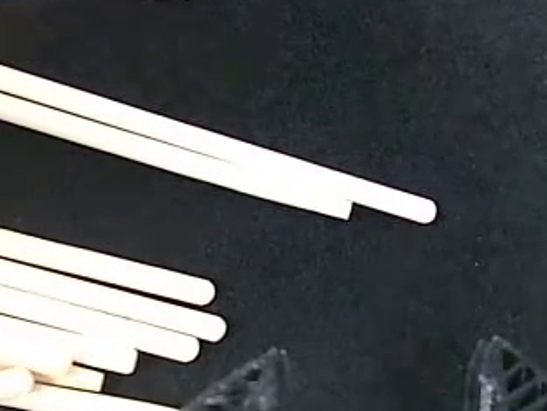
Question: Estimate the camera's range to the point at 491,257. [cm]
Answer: 18.3 centimetres

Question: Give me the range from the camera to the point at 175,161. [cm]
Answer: 18.6 centimetres

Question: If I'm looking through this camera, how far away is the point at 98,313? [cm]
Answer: 17.5 centimetres

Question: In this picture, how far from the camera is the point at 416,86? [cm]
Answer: 19.5 centimetres

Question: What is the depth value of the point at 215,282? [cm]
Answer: 17.9 centimetres

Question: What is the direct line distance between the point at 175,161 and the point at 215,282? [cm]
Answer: 3.0 centimetres

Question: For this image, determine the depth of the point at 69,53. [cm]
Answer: 19.4 centimetres

